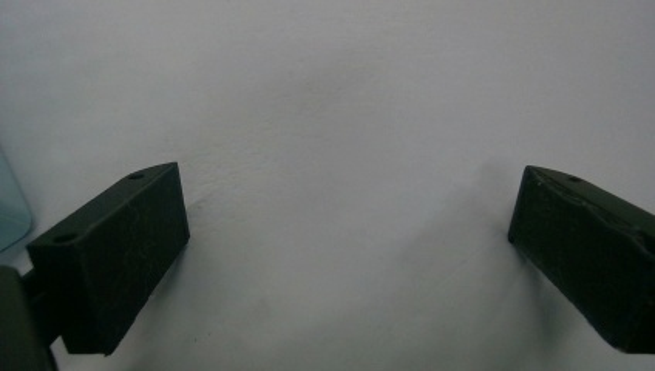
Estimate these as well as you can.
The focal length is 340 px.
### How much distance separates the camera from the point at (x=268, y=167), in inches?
~4.1in

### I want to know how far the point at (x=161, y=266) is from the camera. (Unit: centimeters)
~7.4cm

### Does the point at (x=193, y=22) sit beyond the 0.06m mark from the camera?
Yes

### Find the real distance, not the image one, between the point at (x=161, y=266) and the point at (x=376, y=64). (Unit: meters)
~0.098m

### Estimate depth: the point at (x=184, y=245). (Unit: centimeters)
~9.2cm

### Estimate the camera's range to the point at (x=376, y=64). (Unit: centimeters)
~12.4cm

